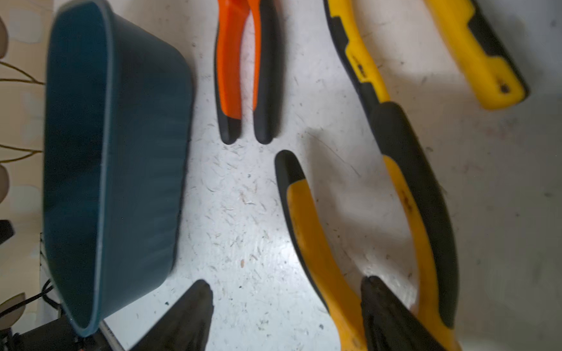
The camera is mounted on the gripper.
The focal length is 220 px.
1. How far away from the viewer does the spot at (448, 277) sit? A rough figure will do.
The depth is 8 centimetres.
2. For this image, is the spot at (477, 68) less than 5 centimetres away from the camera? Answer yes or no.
No.
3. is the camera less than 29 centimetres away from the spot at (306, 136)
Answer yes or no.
Yes.
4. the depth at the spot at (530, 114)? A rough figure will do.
It's 8 centimetres away.
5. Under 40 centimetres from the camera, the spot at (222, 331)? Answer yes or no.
Yes.
